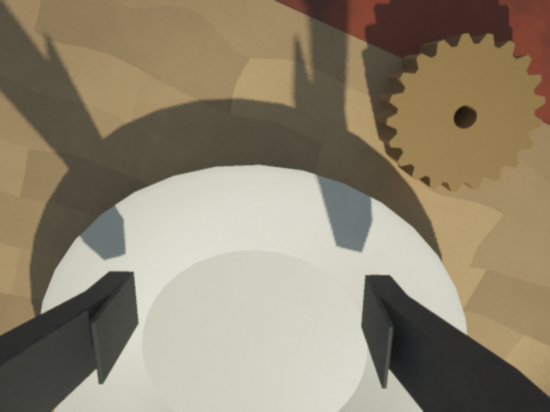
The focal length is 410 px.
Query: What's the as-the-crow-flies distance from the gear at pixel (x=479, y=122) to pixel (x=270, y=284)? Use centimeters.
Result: 10.5
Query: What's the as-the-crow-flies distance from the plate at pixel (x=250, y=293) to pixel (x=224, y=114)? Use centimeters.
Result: 7.9
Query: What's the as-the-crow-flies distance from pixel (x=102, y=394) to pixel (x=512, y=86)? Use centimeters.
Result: 21.3
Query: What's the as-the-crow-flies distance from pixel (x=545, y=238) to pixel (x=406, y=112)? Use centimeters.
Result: 9.2
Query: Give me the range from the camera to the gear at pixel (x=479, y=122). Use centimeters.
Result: 14.6
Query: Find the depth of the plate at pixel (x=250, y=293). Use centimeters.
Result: 18.3
